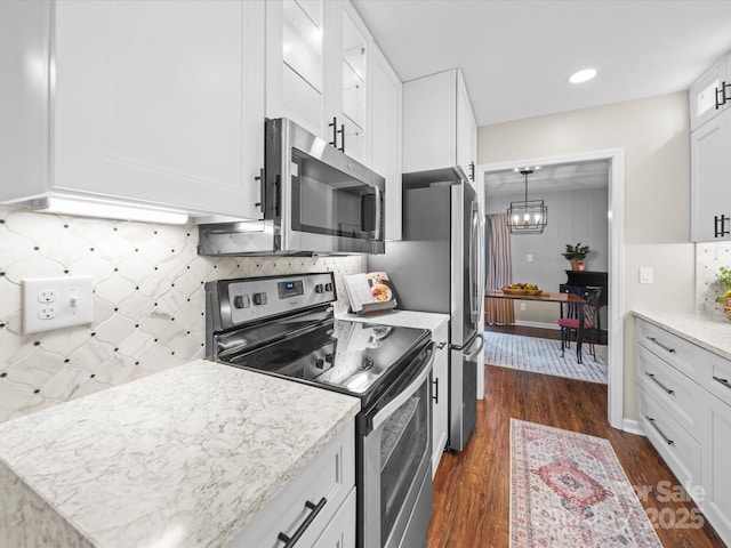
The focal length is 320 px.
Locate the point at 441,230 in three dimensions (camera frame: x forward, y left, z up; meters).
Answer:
(2.03, -0.48, 0.28)

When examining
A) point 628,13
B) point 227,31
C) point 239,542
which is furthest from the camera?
point 628,13

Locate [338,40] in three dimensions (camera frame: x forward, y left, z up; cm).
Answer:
(134, 11, 98)

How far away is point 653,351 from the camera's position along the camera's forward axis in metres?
2.11

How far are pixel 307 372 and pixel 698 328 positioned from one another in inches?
87.5

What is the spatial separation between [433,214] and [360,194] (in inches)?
31.9

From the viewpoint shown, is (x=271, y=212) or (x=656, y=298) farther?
(x=656, y=298)

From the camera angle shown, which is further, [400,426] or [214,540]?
[400,426]

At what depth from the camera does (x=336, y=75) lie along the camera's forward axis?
4.25 ft

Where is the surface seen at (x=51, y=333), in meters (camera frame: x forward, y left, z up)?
(0.77, 0.76, -0.15)

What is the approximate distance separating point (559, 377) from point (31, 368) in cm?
403

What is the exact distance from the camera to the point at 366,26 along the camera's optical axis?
1.64 meters

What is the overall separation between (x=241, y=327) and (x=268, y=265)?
33cm

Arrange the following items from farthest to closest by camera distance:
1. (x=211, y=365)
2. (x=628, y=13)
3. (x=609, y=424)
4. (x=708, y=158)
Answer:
(x=609, y=424) > (x=708, y=158) > (x=628, y=13) > (x=211, y=365)

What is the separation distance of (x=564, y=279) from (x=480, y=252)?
4.33m

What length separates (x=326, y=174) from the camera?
1142 millimetres

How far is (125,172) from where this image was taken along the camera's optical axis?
24.2 inches

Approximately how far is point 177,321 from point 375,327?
0.89 metres

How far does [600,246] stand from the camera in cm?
549

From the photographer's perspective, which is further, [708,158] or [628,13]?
[708,158]

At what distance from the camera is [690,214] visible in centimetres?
224

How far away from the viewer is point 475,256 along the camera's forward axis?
223 centimetres

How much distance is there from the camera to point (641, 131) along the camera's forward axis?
2.38m
